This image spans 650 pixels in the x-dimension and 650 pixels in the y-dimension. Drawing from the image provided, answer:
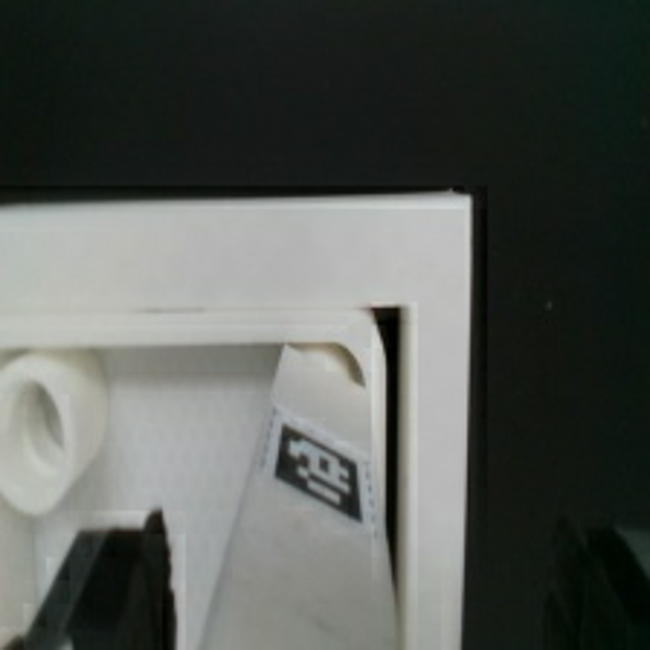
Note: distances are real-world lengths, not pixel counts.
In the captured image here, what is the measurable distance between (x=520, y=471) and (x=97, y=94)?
190 mm

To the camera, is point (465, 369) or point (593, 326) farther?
point (593, 326)

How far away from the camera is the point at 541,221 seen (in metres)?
0.18

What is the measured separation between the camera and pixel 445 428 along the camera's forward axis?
162 millimetres

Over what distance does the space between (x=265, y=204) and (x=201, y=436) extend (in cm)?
6.7

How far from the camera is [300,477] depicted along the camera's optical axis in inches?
4.12

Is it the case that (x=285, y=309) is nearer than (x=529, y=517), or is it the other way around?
(x=285, y=309)

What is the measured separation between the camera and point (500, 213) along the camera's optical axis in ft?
0.59

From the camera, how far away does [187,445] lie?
7.47 inches

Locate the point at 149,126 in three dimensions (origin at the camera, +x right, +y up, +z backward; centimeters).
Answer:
(-7.0, 4.3, -18.0)

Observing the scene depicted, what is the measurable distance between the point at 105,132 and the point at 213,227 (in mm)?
59

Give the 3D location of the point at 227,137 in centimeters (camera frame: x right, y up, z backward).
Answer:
(-4.0, 4.0, -18.0)

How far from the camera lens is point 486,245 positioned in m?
0.18

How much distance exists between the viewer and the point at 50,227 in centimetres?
15.7

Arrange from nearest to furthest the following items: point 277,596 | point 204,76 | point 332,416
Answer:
point 277,596
point 332,416
point 204,76

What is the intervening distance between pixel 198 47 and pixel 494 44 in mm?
113

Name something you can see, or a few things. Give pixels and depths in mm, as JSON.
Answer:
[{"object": "round socket", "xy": [36, 425], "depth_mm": 179}, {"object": "black-white tag", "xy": [320, 465], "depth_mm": 111}]

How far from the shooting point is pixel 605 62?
175mm
